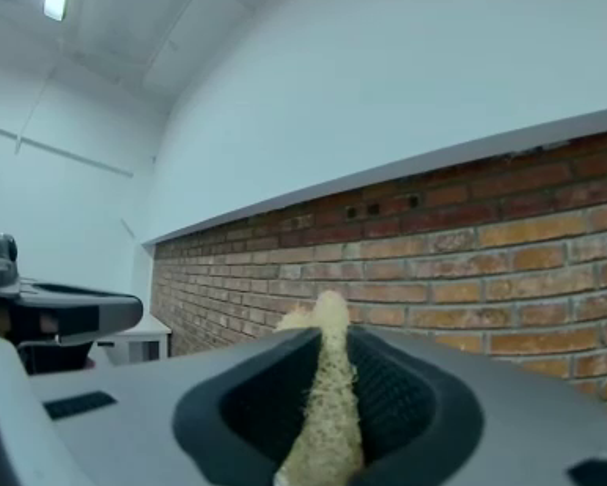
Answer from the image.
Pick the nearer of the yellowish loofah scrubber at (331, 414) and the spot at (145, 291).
The yellowish loofah scrubber at (331, 414)
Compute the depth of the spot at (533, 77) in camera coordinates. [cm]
25.2 cm
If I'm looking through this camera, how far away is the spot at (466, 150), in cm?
38.0 cm
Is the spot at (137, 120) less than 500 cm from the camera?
Yes
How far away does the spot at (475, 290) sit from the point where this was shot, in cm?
43.6 cm
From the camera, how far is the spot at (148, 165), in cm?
230.3 cm
